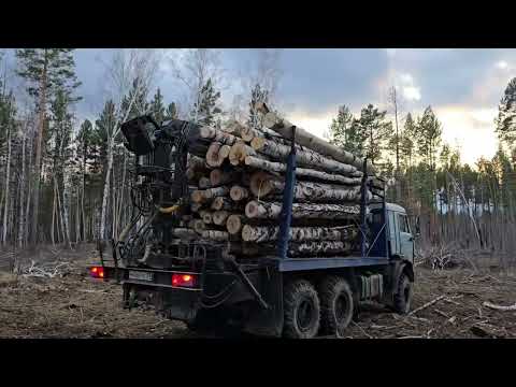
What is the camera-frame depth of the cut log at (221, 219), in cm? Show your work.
Opposite edges: (212, 215), (229, 215)
Actual size parallel to the image plane ~ 29.3 cm
Size in pixels = 229 - 212 = 17 px
Focal length ~ 430 px
Depth = focal length * actual size / size in pixels = 430 * 29.3 / 17 = 741.1 cm
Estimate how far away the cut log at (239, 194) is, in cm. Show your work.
Opposite edges: (229, 193), (248, 193)
Actual size parallel to the image plane ~ 32.9 cm
Size in pixels = 248 - 229 = 19 px
Depth = focal length * actual size / size in pixels = 430 * 32.9 / 19 = 744.6 cm
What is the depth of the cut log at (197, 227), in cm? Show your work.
Opposite edges: (190, 220), (204, 231)
Actual size parallel to the image plane ~ 30.1 cm
Size in pixels = sqrt((204 - 190)**2 + (231 - 220)**2) = 18 px
Depth = focal length * actual size / size in pixels = 430 * 30.1 / 18 = 719.1 cm
